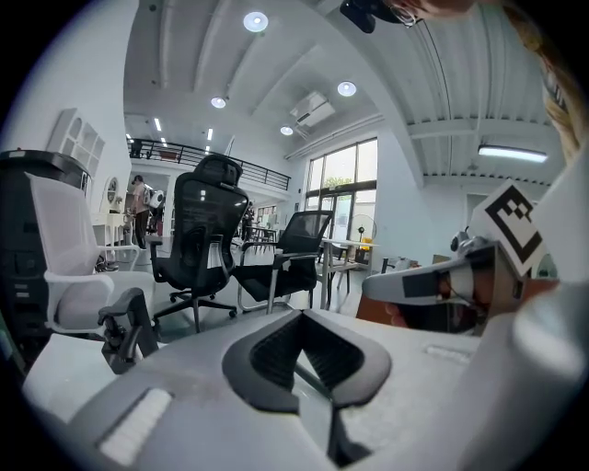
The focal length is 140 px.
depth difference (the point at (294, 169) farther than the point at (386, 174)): 2.79 m
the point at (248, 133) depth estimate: 4.72 m
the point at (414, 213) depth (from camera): 2.77 m
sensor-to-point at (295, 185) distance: 5.88 m
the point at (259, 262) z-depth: 2.88 m
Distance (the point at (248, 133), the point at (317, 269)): 6.20 m
